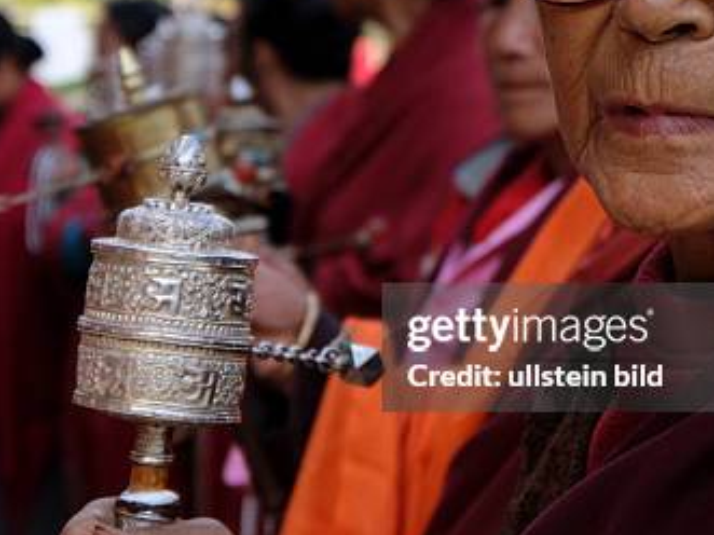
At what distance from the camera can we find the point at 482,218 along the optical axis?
2.41 meters

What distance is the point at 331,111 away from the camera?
161 inches

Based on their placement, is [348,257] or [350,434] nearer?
[350,434]

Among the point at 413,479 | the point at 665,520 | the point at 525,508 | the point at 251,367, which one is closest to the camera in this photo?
the point at 665,520

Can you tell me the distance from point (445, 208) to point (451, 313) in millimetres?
1240

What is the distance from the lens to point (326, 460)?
2.26 metres

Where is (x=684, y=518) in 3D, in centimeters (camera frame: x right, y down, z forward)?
(22, 17, 119)

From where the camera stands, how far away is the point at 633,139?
1.25m

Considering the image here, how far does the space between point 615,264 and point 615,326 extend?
23 cm

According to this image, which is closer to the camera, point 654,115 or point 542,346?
point 654,115

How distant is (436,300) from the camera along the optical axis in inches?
80.9

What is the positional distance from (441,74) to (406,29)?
0.58 ft

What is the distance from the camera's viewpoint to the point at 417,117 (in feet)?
11.3

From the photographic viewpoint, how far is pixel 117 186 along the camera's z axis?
7.05ft

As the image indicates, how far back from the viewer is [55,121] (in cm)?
472

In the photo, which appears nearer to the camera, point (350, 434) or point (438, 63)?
point (350, 434)

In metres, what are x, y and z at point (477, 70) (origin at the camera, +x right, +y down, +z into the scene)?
(0.24, -0.39, 3.43)

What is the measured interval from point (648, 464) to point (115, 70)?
3.80 ft

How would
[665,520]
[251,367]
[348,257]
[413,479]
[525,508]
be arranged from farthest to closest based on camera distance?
1. [348,257]
2. [251,367]
3. [413,479]
4. [525,508]
5. [665,520]

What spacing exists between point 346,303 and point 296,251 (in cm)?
30

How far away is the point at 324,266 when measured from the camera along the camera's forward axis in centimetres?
338

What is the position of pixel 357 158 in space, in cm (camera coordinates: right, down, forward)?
(0, -22, 350)

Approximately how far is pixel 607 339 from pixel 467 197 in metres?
1.42
